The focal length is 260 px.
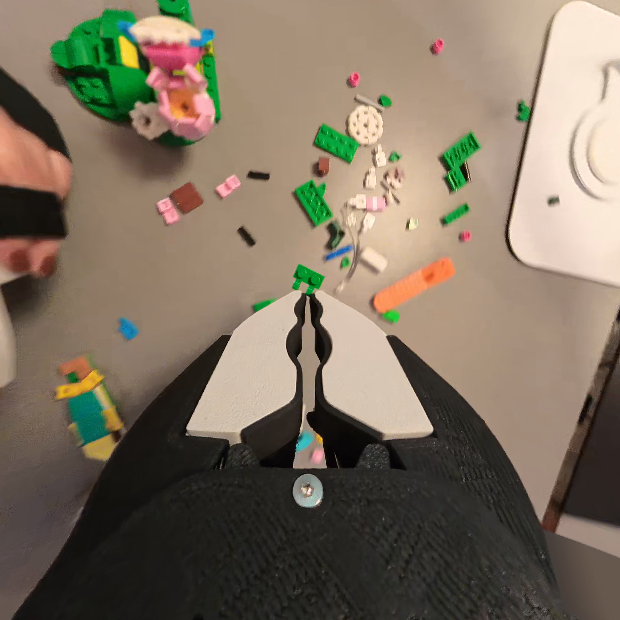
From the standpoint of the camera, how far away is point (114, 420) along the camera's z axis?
181mm

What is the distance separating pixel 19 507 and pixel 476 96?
475 millimetres

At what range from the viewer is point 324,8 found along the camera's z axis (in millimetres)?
195

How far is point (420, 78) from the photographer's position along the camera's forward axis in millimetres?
210

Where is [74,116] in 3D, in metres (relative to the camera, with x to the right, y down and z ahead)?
(-0.160, -0.131, 0.176)

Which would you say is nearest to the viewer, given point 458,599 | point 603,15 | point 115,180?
point 458,599

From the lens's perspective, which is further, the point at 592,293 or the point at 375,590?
the point at 592,293

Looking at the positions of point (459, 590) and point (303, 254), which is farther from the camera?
point (303, 254)

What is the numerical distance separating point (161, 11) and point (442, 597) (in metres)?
0.256

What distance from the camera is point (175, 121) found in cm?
14.0

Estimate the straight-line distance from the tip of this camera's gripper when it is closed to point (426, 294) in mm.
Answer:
130

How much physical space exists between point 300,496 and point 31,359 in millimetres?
235

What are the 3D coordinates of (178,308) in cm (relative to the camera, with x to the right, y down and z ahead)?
(-9.9, -0.1, 19.6)

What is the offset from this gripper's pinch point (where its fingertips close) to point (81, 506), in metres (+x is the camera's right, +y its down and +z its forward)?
(-0.171, 0.156, 0.051)

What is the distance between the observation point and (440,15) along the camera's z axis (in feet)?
0.684

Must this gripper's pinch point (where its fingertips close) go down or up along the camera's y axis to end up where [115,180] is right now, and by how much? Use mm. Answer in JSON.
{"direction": "up", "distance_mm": 81}

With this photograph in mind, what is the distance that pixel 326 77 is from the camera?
0.199m

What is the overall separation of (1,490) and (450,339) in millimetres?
363

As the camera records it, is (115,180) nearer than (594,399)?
Yes

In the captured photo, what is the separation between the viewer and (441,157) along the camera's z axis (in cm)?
21.8

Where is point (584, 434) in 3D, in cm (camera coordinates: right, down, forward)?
(27.9, 12.7, 26.5)

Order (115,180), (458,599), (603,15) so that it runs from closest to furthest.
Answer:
(458,599) < (115,180) < (603,15)

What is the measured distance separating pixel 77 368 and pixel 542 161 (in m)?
0.405

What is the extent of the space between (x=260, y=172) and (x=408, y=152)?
0.122m

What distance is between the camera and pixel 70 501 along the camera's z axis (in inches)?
7.59

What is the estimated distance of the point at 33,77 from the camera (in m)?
0.171

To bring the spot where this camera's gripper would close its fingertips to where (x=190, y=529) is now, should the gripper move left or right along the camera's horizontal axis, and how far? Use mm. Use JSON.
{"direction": "left", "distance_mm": 21}
